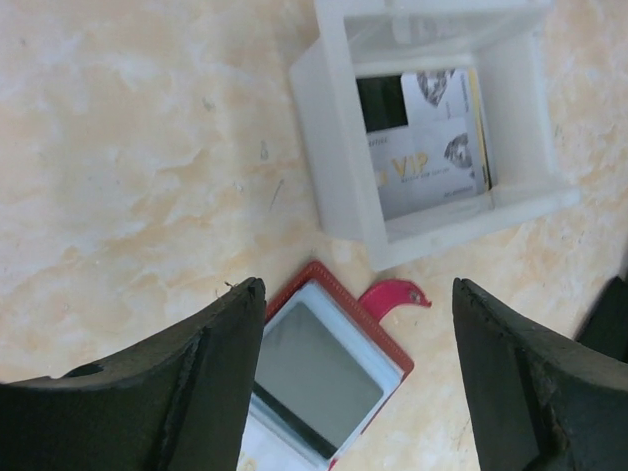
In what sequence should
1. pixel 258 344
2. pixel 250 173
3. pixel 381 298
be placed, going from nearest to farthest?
pixel 258 344 → pixel 250 173 → pixel 381 298

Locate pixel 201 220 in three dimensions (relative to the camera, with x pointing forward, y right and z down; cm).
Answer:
(24.1, -6.0, -0.8)

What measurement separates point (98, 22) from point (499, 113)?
9.68 inches

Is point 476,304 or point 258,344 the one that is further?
point 258,344

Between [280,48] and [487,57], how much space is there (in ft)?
0.484

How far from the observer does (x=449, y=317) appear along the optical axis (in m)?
0.301

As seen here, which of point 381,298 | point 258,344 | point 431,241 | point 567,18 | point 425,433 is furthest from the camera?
point 567,18

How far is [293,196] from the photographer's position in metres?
0.258

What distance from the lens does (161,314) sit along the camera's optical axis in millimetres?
236

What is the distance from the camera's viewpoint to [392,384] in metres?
0.275

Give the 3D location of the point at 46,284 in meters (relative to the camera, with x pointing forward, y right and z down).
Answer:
(0.218, -0.127, 0.023)

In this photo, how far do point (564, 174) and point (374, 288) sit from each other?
0.197 m

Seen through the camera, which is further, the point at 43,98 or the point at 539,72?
the point at 539,72

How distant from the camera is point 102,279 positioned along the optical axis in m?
0.226

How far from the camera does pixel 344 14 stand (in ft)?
0.590

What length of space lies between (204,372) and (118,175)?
163mm

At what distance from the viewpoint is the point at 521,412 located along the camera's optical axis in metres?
0.081

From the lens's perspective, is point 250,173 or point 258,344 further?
point 250,173

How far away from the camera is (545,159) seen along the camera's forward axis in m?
0.271

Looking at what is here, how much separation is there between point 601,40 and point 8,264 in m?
0.449

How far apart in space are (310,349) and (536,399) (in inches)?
7.44

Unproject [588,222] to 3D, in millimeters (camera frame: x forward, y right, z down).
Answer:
(349, 237, -11)

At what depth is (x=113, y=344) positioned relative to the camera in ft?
0.751
